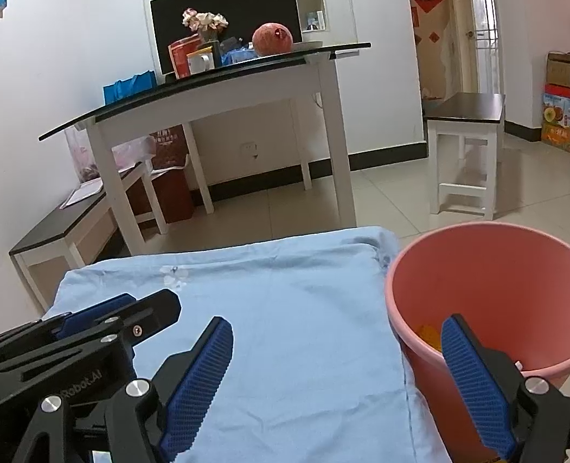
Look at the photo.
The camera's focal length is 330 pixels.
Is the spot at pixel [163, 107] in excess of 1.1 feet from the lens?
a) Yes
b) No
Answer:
a
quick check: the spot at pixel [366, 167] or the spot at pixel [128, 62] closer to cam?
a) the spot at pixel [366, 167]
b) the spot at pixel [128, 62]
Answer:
b
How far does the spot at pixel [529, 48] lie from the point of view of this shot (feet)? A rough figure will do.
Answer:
6 feet
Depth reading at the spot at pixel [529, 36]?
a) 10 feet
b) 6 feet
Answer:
b
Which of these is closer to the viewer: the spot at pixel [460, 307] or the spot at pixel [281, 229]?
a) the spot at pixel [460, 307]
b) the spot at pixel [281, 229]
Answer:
a
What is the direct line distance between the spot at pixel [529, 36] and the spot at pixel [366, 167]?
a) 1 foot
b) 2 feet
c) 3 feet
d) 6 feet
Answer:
d
